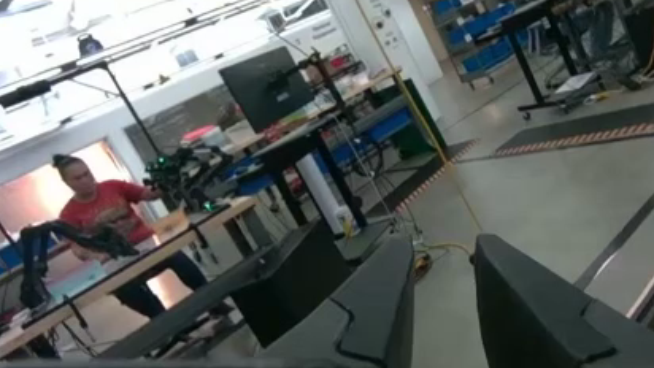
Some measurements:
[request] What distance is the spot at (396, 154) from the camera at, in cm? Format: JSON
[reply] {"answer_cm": 532.6}
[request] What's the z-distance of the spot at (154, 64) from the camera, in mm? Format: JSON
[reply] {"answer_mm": 5032}
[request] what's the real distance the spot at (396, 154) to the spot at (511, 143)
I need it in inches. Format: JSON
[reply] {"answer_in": 56.4}
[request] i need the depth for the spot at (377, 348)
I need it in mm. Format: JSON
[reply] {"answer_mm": 61}
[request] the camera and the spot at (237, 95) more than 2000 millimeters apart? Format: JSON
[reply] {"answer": true}
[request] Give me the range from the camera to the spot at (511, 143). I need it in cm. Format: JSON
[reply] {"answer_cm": 415.7}
